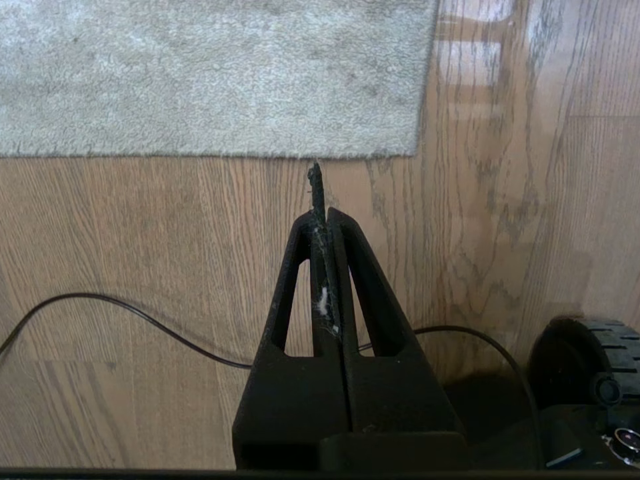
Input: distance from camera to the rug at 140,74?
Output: 408 millimeters.
